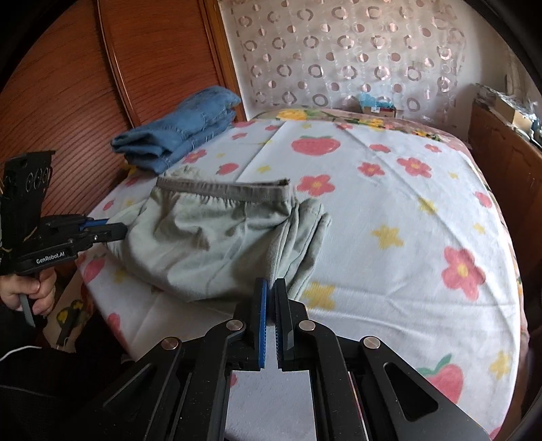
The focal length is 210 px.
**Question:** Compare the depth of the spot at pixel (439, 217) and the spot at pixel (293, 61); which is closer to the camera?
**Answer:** The spot at pixel (439, 217)

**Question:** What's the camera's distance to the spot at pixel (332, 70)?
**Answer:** Around 143.7 cm

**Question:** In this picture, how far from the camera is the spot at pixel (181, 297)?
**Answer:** Around 15.0 cm

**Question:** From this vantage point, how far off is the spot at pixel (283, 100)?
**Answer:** Around 186.1 cm

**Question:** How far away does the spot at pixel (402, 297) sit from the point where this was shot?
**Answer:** Around 13.0 cm

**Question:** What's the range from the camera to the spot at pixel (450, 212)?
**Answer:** Around 17.5 cm

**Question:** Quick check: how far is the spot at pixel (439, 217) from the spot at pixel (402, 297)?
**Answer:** Around 11.0 cm

